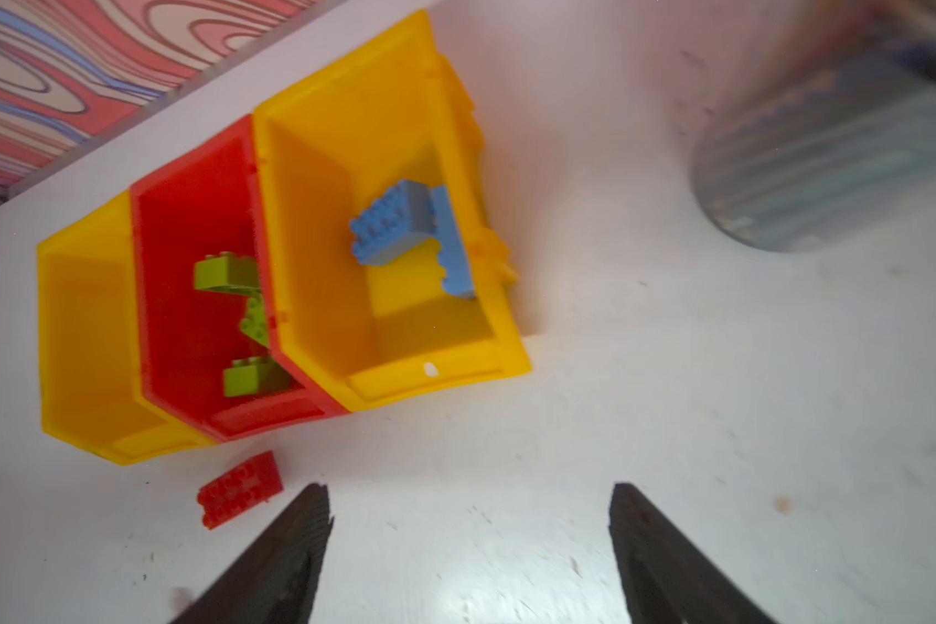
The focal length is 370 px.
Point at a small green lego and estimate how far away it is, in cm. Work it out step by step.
Pixel: (252, 325)
Endpoints: (248, 296), (255, 341)
Size in pixels = sqrt((255 - 248)^2 + (341 - 296)^2) = 46 px
True size ≈ 3.3 cm
Depth = focal length * true size / size in pixels = 370 * 3.3 / 46 = 26.5 cm
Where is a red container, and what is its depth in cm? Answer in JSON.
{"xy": [197, 217], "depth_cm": 29.1}
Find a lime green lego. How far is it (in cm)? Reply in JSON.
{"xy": [226, 274], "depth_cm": 26.6}
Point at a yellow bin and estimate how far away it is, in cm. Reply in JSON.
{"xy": [373, 122], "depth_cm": 24.5}
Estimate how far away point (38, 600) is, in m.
0.401
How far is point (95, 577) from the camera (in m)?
0.370
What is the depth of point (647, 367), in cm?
21.0
